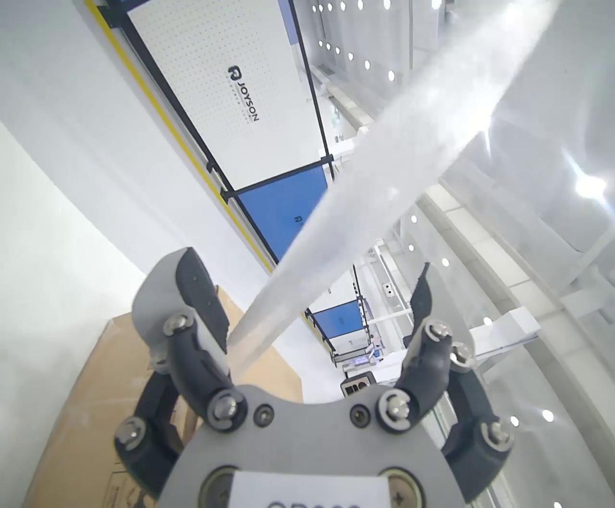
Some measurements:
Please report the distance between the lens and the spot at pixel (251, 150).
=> About 80.6 inches.
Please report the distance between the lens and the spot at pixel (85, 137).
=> About 38.3 inches.
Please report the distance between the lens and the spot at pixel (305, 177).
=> About 92.1 inches.
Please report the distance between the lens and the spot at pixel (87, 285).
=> About 11.0 inches.
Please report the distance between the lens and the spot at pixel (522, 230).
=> About 177.9 inches.
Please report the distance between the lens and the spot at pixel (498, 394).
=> About 221.3 inches.
